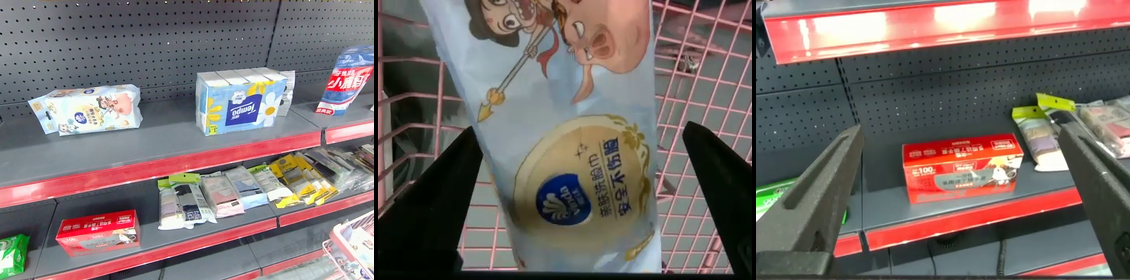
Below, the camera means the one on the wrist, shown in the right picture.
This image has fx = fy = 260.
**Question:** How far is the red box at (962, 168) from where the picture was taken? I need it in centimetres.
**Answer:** 50.9

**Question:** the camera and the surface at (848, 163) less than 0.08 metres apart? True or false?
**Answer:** False.

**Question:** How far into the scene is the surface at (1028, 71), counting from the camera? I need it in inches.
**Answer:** 28.0

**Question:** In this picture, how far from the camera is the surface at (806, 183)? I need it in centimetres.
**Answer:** 9.1

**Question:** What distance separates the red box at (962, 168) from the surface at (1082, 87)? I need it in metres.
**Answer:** 0.516

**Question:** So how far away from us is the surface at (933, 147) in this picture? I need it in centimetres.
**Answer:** 52.7

